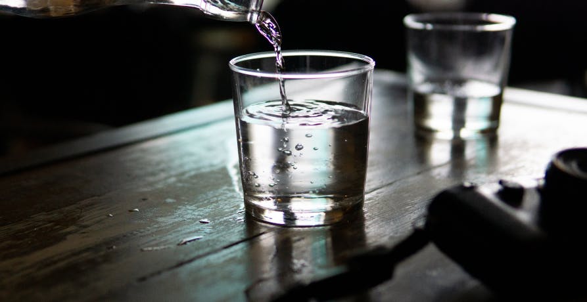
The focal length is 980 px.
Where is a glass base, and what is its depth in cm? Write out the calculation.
Location: (304, 211)
Endpoints: (246, 211), (361, 207)
Size in pixels = sqrt((361 - 246)**2 + (211 - 207)**2) = 115 px
Actual size ~ 6.5 cm
Distance = focal length * actual size / size in pixels = 980 * 6.5 / 115 = 55.4 cm
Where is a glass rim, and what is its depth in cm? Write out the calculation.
Location: (304, 75)
Endpoints: (229, 64), (375, 64)
Size in pixels = 375 - 229 = 146 px
Actual size ~ 8.2 cm
Distance = focal length * actual size / size in pixels = 980 * 8.2 / 146 = 55.0 cm
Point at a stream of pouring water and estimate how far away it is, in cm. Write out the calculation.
Location: (276, 43)
Endpoints: (264, 11), (288, 115)
Size in pixels = sqrt((288 - 264)**2 + (115 - 11)**2) = 107 px
Actual size ~ 6.4 cm
Distance = focal length * actual size / size in pixels = 980 * 6.4 / 107 = 58.6 cm
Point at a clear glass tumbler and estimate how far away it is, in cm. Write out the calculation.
Location: (303, 134)
Endpoints: (302, 225), (304, 50)
Size in pixels = sqrt((304 - 302)**2 + (225 - 50)**2) = 175 px
Actual size ~ 9.8 cm
Distance = focal length * actual size / size in pixels = 980 * 9.8 / 175 = 54.9 cm
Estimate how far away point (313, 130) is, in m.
0.53
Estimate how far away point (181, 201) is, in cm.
59.7
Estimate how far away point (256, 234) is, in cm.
54.1
